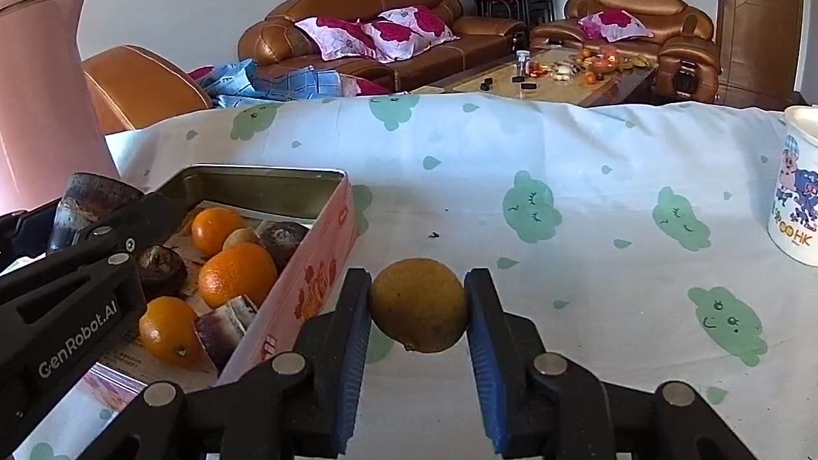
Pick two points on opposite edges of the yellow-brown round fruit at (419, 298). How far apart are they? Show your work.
True span ≈ 2.5 cm
Edge pixels: (419, 257), (419, 353)
Apparent span = 353 - 257 = 96 px
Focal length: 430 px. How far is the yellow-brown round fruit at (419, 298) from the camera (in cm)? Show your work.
Depth = focal length × true span / apparent span = 430 × 2.5 / 96 = 11.2 cm
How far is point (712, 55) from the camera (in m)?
2.564
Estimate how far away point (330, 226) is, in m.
0.260
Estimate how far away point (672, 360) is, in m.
0.179
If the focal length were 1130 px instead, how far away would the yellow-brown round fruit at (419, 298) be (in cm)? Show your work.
Depth = focal length × true span / apparent span = 1130 × 2.5 / 96 = 29.4 cm
